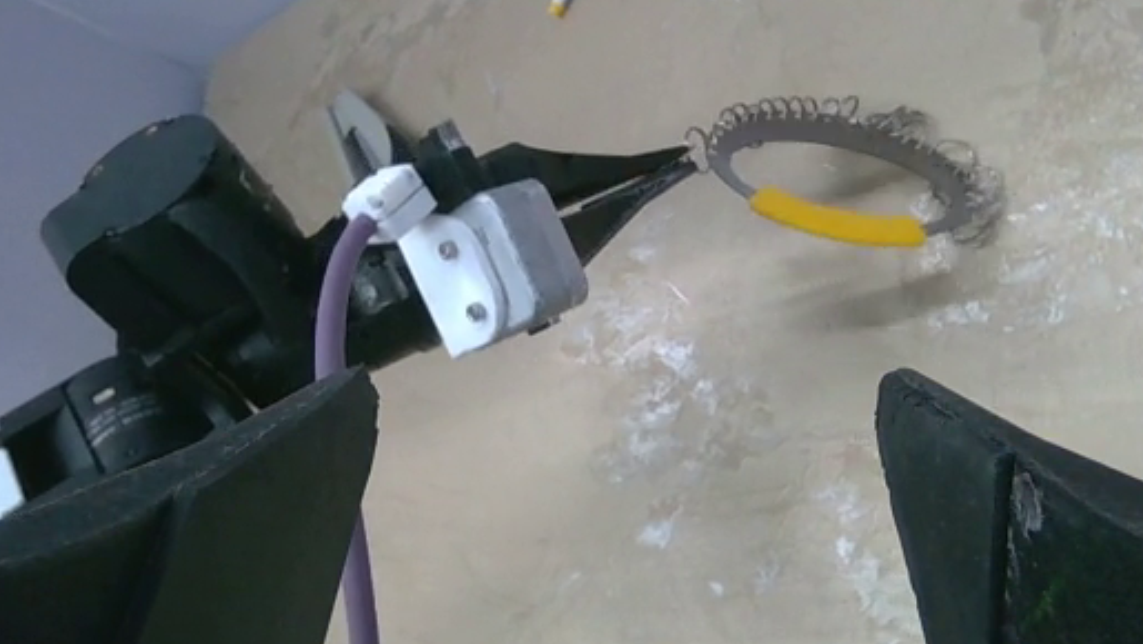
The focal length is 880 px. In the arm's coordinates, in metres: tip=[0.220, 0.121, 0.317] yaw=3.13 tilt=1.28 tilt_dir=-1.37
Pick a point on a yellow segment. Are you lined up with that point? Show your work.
Yellow segment: at (826, 223)
Where the gripper would land if lowered vertically: (1024, 514)
Error right in the image ~ -0.049 m
Error up in the image ~ 0.124 m
Image right, in the arm's axes = (cos(yaw), sin(yaw)) = (cos(3.13), sin(3.13)) = (-1.000, 0.012)
Image up, in the arm's axes = (-sin(yaw), cos(yaw)) = (-0.012, -1.000)
Move = error right * image right + error up * image up = -0.049 * (-1.000, 0.012) + 0.124 * (-0.012, -1.000) = (0.048, -0.125) m
Target = tip + move = (0.220, 0.121) + (0.048, -0.125) = (0.268, -0.004) m
Length of the move = sqrt(0.048**2 + (-0.125)**2) = 0.134 m
Lined up (within 0.02 m)? 0.134 >= 0.02, so no
